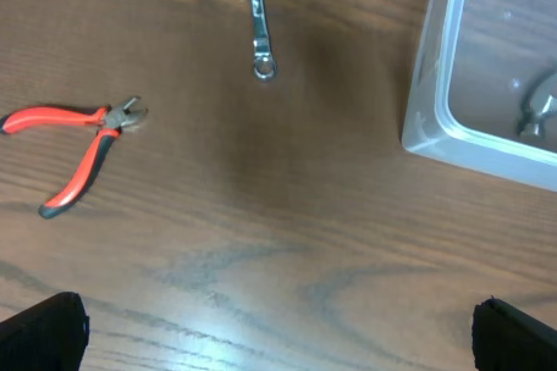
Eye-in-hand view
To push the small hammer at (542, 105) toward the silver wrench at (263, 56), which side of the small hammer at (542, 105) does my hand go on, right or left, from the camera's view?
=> right
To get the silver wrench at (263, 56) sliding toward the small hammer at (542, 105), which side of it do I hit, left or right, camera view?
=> left
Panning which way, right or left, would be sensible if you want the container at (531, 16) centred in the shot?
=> right
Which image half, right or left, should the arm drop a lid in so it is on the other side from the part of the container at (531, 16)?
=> left
